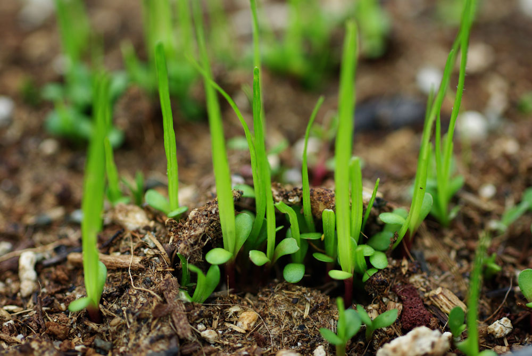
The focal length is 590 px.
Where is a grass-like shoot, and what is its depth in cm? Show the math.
Position in the image: (93, 213)
Edges: (89, 317), (102, 75)
Apparent span = √((102 − 89)² + (317 − 75)²) = 242 px
True span ≈ 4.2 cm
Depth = focal length × true span ÷ apparent span = 590 × 4.2 ÷ 242 = 10.2 cm
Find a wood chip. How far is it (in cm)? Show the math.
Position in the image: (110, 261)
Edges: (66, 257), (143, 266)
Apparent span = √((143 − 66)² + (266 − 257)²) = 78 px
True span ≈ 1.7 cm
Depth = focal length × true span ÷ apparent span = 590 × 1.7 ÷ 78 = 12.9 cm
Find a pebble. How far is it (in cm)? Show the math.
Position in the image: (27, 273)
Edges: (27, 251), (27, 296)
Apparent span = 296 − 251 = 45 px
True span ≈ 1.0 cm
Depth = focal length × true span ÷ apparent span = 590 × 1.0 ÷ 45 = 13.1 cm
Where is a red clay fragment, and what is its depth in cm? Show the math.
Position in the image: (414, 308)
Edges: (399, 285), (431, 328)
Apparent span = √((431 − 399)² + (328 − 285)²) = 54 px
True span ≈ 1.1 cm
Depth = focal length × true span ÷ apparent span = 590 × 1.1 ÷ 54 = 12.0 cm
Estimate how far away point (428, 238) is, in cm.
14.2
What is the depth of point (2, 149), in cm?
18.4
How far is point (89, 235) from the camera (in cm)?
10.5
